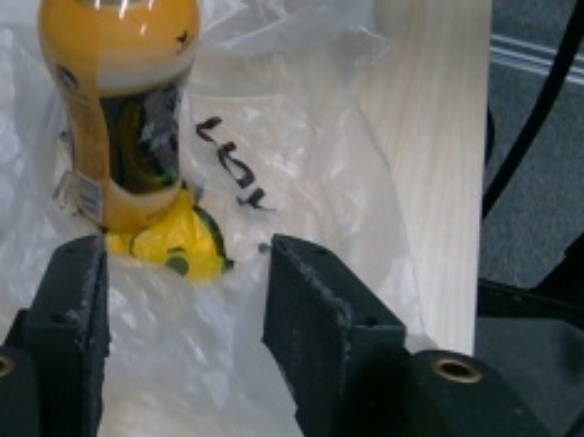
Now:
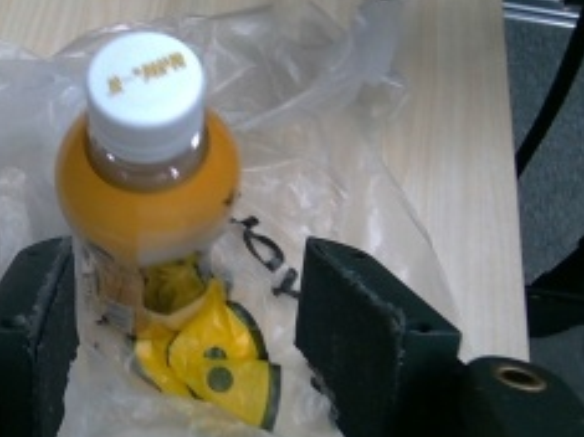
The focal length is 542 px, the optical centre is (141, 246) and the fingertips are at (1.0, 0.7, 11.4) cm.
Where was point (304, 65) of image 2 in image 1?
[291, 8]
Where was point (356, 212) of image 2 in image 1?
[326, 143]
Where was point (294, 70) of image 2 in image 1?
[283, 13]
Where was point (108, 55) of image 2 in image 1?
out of view
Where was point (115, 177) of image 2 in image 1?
out of view
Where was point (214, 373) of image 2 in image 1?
[172, 261]
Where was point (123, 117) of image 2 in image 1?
out of view
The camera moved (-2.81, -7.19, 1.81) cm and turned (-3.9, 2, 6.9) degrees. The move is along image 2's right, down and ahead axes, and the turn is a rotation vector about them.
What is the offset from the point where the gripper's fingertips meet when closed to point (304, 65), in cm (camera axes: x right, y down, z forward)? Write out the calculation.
In image 1: (291, 8)
Lens distortion: small
Corrected for the turn = (291, 8) rotated by (3.9, -2, -6.9) degrees = (243, -51)
Parallax in y = -51 - 65 = -116 px
Pixels from centre = -51 - 246 = -297 px
Depth = (focal length * move down - pixels from centre * move ahead) / parallax = (542 * (-7.19) - (-297) * 1.81) / (-116) = (-3896.98 - (-537.57)) / (-116) = -3359.41 / (-116) = 29.0 cm
Right of the camera = (x - centre x) * depth / focal length = (304 - 141) * 29.0 / 542 = 8.7 cm
Down from the camera = (y - centre y) * depth / focal length = (65 - 246) * 29.0 / 542 = -9.7 cm
Offset = (right, down, depth) - fingertips = (8.7, -9.7, 29.0) - (1.0, 0.7, 11.4) = (7.7, -10.4, 17.6) cm
Between the fingers? no
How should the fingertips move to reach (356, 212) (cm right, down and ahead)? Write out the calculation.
In image 1: (326, 143)
Lens distortion: small
Corrected for the turn = (326, 143) rotated by (3.9, -2, -6.9) degrees = (292, 85)
Parallax in y = 85 - 212 = -127 px
Pixels from centre = 85 - 246 = -161 px
Depth = (focal length * move down - pixels from centre * move ahead) / parallax = (542 * (-7.19) - (-161) * 1.81) / (-127) = (-3896.98 - (-291.41)) / (-127) = -3605.57 / (-127) = 28.4 cm
Right of the camera = (x - centre x) * depth / focal length = (356 - 141) * 28.4 / 542 = 11.3 cm
Down from the camera = (y - centre y) * depth / focal length = (212 - 246) * 28.4 / 542 = -1.8 cm
Offset = (right, down, depth) - fingertips = (11.3, -1.8, 28.4) - (1.0, 0.7, 11.4) = (10.3, -2.5, 17.0) cm
Between the fingers? no
